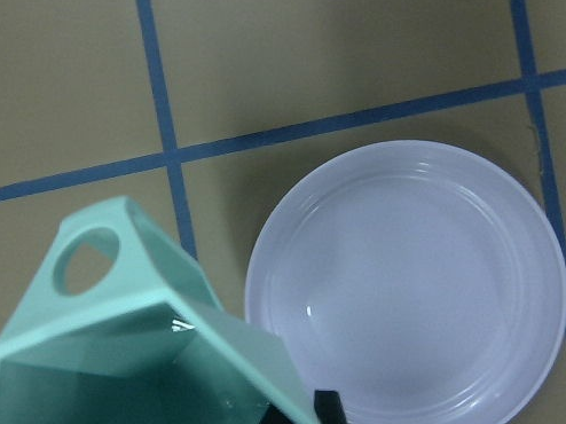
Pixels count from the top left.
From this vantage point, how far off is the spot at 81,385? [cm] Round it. 20 centimeters
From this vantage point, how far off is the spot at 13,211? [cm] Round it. 36 centimeters
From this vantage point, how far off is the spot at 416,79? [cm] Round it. 35 centimeters
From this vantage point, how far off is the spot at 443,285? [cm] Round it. 35 centimeters
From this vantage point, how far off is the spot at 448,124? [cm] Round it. 35 centimeters
